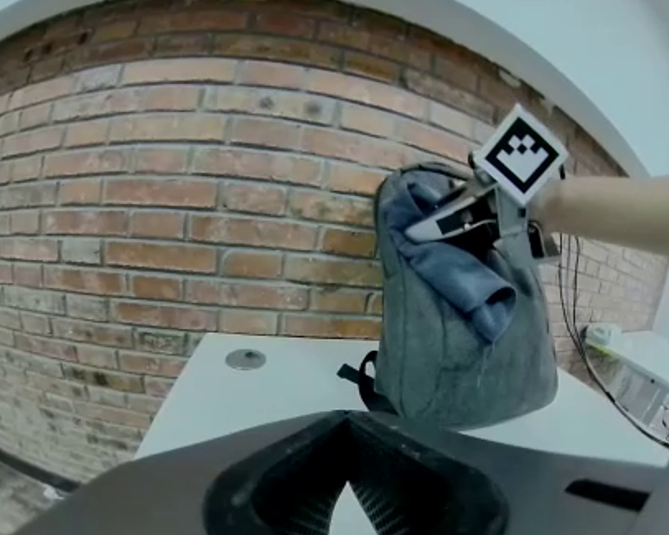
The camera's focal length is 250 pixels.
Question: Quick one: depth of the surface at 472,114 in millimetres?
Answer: about 472 mm

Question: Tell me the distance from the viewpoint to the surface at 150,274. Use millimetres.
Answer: about 415 mm

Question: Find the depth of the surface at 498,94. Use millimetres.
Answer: about 471 mm

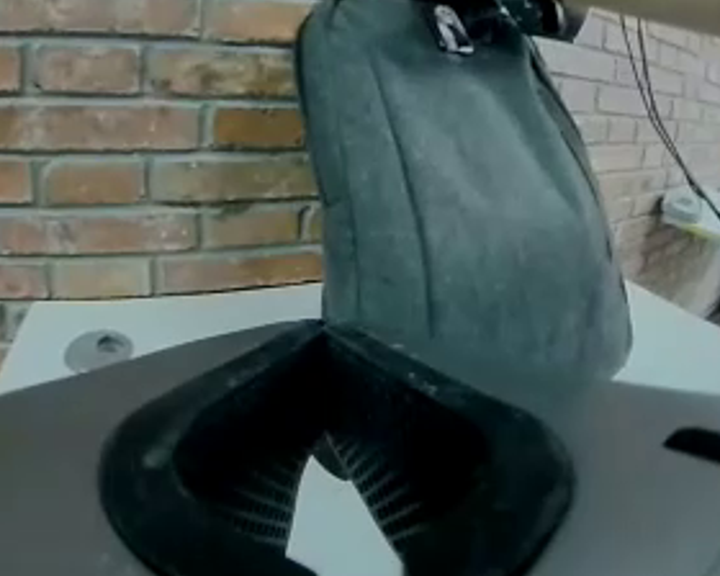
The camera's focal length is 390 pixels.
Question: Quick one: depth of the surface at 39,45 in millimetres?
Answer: about 243 mm

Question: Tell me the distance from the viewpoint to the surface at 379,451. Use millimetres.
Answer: about 104 mm

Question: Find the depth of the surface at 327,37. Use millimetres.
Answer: about 272 mm

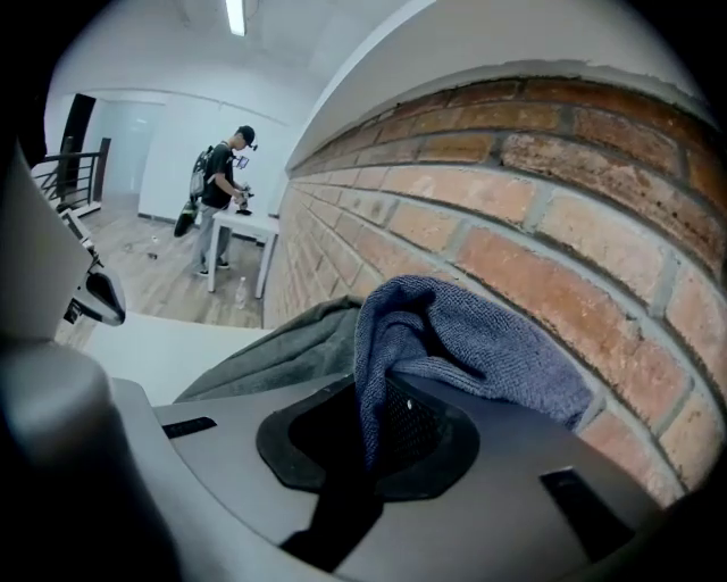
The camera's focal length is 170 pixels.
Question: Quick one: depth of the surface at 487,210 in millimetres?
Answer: about 137 mm

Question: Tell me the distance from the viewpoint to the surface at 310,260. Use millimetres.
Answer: about 507 mm

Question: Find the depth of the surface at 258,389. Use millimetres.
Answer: about 125 mm

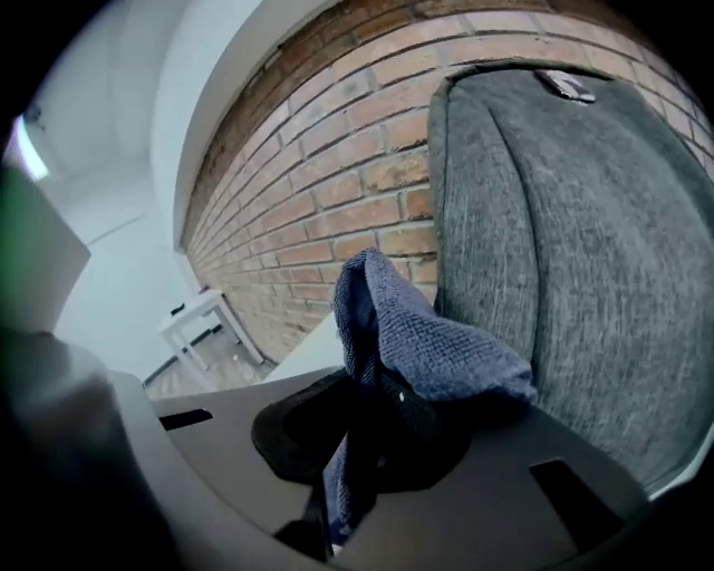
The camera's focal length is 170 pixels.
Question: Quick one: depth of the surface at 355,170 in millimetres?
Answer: about 272 mm

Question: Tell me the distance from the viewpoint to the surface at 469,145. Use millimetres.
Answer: about 78 mm

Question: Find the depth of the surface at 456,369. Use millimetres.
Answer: about 63 mm

